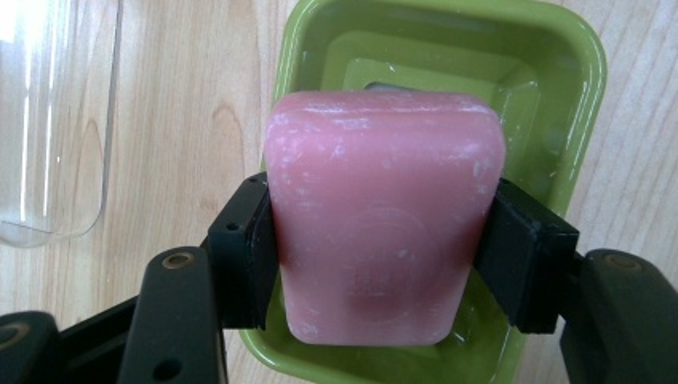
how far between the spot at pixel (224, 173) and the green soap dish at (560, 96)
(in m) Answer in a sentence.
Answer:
Between the spot at pixel (224, 173) and the green soap dish at (560, 96), the distance is 0.125m.
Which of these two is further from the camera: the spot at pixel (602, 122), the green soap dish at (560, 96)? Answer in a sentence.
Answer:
In terms of distance to the camera, between the spot at pixel (602, 122) and the green soap dish at (560, 96) the larger belongs to the spot at pixel (602, 122).
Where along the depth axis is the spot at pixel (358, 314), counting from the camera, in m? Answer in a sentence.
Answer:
From the viewpoint of this photo, the spot at pixel (358, 314) is 0.092m away.
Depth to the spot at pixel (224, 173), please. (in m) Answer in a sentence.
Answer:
From where the picture was taken, the spot at pixel (224, 173) is about 0.150m away.
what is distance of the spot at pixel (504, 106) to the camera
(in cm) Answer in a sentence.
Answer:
In this image, the depth of the spot at pixel (504, 106) is roughly 12.1cm.
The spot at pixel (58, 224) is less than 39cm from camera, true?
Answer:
yes
